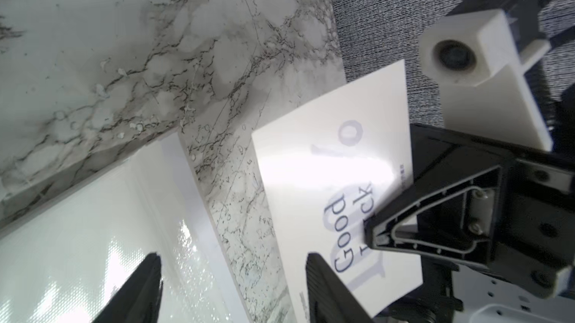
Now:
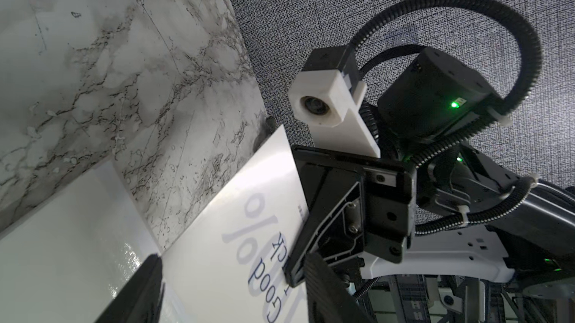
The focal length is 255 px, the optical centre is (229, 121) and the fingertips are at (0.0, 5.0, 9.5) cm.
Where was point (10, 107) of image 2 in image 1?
[81, 59]
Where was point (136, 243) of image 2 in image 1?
[194, 227]
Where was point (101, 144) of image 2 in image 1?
[169, 113]
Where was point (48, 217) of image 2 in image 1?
[110, 183]
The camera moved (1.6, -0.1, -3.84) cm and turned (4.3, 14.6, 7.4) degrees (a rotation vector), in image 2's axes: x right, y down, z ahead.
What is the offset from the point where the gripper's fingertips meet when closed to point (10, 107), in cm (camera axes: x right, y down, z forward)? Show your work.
Match in image 1: (81, 59)
Lens distortion: small
Corrected for the turn = (81, 59) rotated by (-4.3, -14.6, -7.4) degrees = (-28, 96)
Disparity in x = -28 - 10 = -38 px
Pixels from centre = -28 - 229 = -257 px
Depth = (focal length * move right - pixels from centre * move ahead) / disparity = (255 * 1.6 - (-257) * (-3.84)) / (-38) = (408 - 986.88) / (-38) = -578.88 / (-38) = 15.2 cm
Right of the camera = (x - centre x) * depth / focal length = (10 - 229) * 15.2 / 255 = -13.1 cm
Down from the camera = (y - centre y) * depth / focal length = (107 - 121) * 15.2 / 255 = -0.8 cm
From the fingertips = (right, down, depth) - fingertips = (-13.1, -0.8, 15.2) - (0.0, 5.0, 9.5) = (-13.1, -5.8, 5.7) cm
Is that point where the fingertips would close? no
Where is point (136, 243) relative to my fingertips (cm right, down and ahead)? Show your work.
Match in image 1: (194, 227)
Lens distortion: small
Corrected for the turn = (194, 227) rotated by (-4.3, -14.6, -7.4) degrees = (139, 267)
Disparity in y = 267 - 243 = 24 px
Pixels from centre = 267 - 121 = 146 px
Depth = (focal length * move down - pixels from centre * move ahead) / disparity = (255 * (-0.1) - 146 * (-3.84)) / 24 = (-25.5 - (-560.64)) / 24 = 535.14 / 24 = 22.3 cm
Right of the camera ≈ -8.2 cm
Down from the camera ≈ 10.0 cm
From the fingertips = (right, down, depth) - fingertips = (-8.2, 10.0, 22.3) - (0.0, 5.0, 9.5) = (-8.2, 5.0, 12.8) cm
Is that point where the fingertips would close? no
